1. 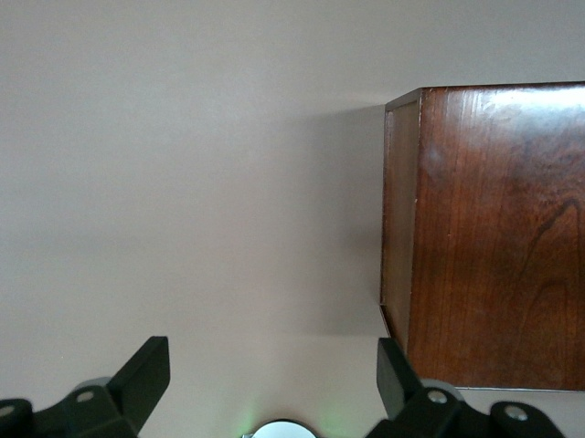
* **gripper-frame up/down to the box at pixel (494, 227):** up 3.9 centimeters
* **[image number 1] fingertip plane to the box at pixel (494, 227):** 21.3 centimeters
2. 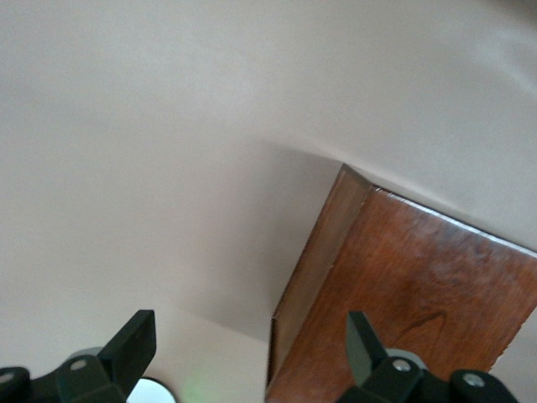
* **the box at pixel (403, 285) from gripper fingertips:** 30.4 centimeters
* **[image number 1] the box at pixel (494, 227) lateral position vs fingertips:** right 22.0 centimeters
